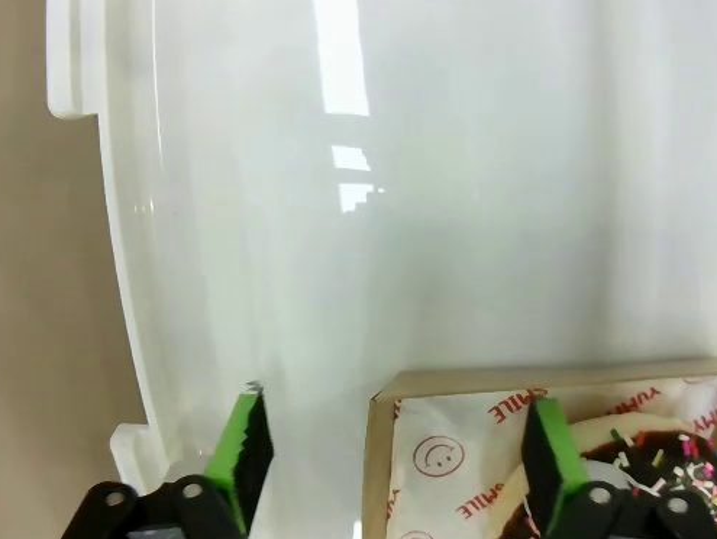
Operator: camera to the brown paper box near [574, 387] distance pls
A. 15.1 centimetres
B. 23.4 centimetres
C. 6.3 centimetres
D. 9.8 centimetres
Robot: A
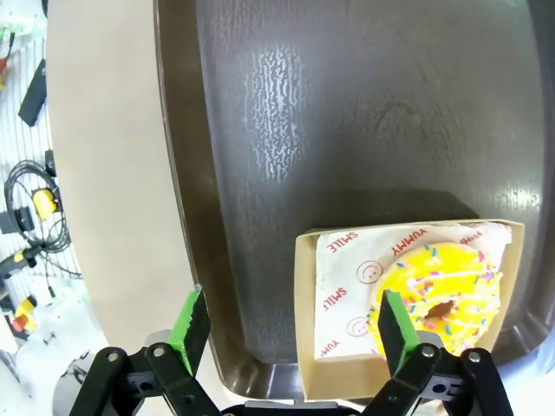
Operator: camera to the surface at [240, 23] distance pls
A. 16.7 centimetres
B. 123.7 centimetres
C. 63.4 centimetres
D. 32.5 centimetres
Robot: D
